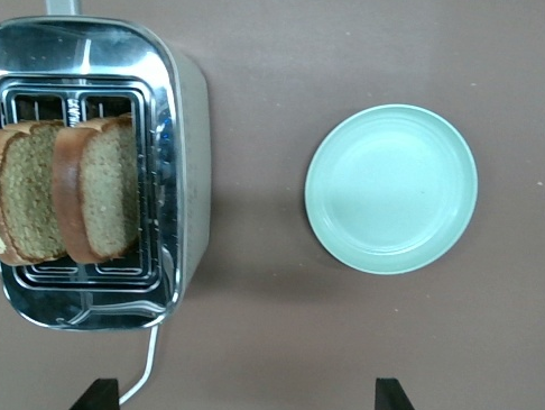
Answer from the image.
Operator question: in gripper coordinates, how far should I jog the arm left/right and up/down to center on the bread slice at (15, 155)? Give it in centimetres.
Left by 17.0 cm and up by 9.6 cm
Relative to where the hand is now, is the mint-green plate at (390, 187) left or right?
Right
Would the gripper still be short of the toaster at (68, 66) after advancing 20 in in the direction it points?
No
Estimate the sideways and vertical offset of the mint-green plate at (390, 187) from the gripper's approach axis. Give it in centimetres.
Right by 14.6 cm and up by 7.3 cm
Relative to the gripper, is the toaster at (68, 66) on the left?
Yes
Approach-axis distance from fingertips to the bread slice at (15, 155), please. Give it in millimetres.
143 mm
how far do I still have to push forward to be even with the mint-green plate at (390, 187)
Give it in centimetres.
36.2 cm
